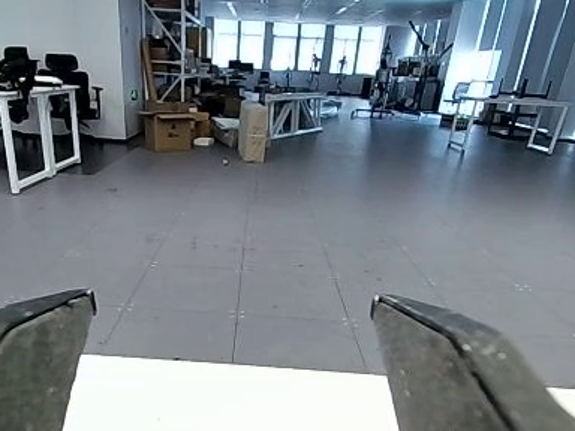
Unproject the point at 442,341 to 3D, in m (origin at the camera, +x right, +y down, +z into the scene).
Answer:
(0.024, 0.020, 0.072)

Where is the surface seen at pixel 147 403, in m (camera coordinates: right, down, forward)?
(-0.110, 0.148, 0.332)

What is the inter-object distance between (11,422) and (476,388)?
0.066 meters

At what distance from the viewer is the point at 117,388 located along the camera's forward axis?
34.6 cm

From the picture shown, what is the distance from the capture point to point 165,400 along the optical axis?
1.110 feet

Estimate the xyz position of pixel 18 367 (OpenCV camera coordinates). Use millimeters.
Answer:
(-41, 23, 63)

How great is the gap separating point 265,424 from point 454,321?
0.947 ft

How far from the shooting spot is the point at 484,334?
0.073 meters

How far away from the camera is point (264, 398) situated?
1.153ft

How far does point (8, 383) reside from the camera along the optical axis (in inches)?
2.35

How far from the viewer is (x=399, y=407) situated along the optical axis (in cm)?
8.3

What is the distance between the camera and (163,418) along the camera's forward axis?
0.318 metres

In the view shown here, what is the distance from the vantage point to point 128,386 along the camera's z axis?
0.347 meters

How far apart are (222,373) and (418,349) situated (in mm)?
331

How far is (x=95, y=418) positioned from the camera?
31.2cm
